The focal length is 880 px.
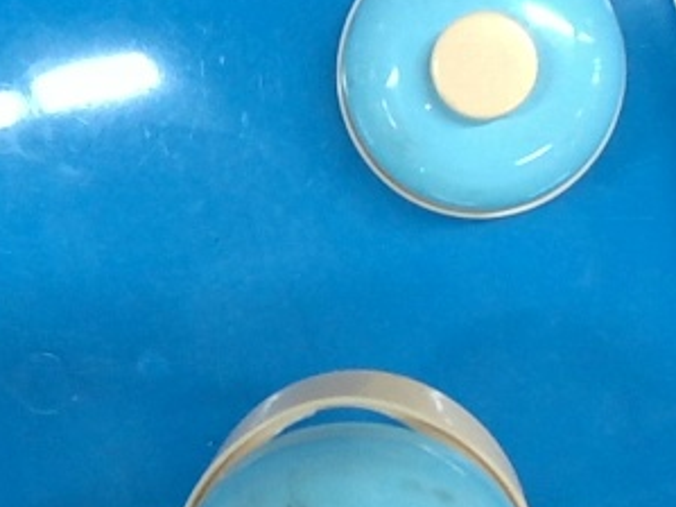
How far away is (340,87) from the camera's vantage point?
0.615 ft

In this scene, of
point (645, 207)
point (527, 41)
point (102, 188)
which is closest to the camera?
point (527, 41)

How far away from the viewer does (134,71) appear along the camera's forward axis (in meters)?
0.21

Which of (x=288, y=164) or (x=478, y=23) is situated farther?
(x=288, y=164)

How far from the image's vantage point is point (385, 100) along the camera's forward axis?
17.2cm

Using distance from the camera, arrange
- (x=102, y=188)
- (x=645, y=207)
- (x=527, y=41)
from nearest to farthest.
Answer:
(x=527, y=41), (x=645, y=207), (x=102, y=188)

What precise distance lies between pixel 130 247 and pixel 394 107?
8.6 cm

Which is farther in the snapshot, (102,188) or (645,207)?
(102,188)

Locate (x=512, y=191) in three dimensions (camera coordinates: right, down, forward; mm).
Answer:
(36, -13, 176)

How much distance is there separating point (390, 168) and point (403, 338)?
5.1 centimetres

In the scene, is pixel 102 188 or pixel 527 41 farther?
pixel 102 188

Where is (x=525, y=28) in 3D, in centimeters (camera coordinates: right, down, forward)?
(3.6, -4.3, 16.4)

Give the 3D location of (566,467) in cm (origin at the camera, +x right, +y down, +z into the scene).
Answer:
(5.7, 5.3, 21.3)

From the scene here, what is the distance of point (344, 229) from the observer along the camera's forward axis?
213 millimetres

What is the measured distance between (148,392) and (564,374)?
105 millimetres

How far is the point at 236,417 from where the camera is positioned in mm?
226

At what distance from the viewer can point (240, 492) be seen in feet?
0.41

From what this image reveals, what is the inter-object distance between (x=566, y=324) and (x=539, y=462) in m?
0.04

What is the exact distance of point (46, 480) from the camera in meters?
0.24

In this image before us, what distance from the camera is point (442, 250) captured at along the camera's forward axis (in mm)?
210

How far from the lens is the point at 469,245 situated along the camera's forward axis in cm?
20.8

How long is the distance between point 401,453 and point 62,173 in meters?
0.13

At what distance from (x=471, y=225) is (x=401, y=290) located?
0.02 meters
